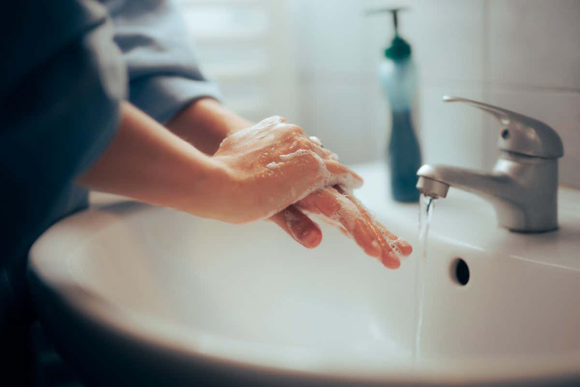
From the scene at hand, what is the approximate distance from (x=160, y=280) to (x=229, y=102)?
0.45 m

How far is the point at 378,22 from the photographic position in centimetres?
93

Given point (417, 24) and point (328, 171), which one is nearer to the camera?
point (328, 171)

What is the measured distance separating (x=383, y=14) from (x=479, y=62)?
0.76ft

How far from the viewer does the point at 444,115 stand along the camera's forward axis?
2.65 feet

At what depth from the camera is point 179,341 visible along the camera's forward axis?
1.19ft

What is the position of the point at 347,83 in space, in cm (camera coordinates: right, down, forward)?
(10, -19, 102)

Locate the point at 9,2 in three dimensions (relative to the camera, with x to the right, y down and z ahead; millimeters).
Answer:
(-169, -115, 354)

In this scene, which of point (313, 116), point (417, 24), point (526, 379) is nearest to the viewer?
point (526, 379)

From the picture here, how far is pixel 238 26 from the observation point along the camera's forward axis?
1.07m

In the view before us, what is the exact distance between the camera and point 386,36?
0.91 m

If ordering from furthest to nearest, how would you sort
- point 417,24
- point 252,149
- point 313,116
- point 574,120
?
1. point 313,116
2. point 417,24
3. point 574,120
4. point 252,149

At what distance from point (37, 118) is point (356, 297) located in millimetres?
456

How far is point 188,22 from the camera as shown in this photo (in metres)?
1.02

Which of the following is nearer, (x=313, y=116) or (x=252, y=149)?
(x=252, y=149)

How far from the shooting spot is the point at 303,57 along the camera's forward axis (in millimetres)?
1105

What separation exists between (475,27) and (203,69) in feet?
1.55

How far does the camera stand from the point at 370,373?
32 centimetres

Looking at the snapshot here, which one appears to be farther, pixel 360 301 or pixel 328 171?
pixel 360 301

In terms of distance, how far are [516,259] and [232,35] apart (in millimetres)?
657

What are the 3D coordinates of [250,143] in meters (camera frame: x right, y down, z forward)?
(-0.04, -0.05, 0.56)

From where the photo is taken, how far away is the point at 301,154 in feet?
1.81

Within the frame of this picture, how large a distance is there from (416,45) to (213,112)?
0.33 meters
